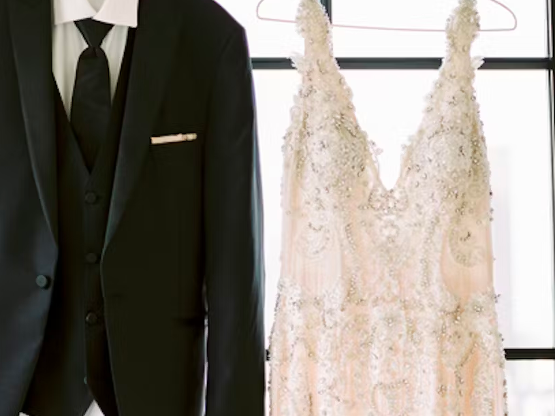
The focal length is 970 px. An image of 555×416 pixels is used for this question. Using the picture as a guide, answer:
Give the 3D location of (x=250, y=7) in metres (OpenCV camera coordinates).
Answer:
(-0.06, -0.45, 2.19)

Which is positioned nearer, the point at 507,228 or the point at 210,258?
the point at 210,258

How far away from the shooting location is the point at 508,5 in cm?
226

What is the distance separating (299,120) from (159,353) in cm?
50

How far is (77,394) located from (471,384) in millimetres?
718

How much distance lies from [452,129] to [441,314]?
35 centimetres

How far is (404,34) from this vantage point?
2225 mm

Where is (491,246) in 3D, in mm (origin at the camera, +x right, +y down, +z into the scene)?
(396, 70, 1846)

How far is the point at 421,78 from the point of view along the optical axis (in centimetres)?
222

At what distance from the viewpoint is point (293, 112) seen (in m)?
1.84

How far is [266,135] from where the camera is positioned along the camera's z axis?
2204 mm

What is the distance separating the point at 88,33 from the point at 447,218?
750 millimetres

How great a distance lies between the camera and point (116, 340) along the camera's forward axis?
67.5 inches

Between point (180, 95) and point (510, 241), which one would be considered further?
point (510, 241)

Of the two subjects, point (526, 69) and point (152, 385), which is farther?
point (526, 69)

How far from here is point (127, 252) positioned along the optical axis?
5.69 ft

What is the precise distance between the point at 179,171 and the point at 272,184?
42 centimetres

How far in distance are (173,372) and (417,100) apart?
0.87 metres

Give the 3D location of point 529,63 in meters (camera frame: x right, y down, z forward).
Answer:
(0.56, -0.32, 2.22)

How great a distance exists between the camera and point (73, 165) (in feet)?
5.75

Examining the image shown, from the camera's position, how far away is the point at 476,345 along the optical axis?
182 centimetres
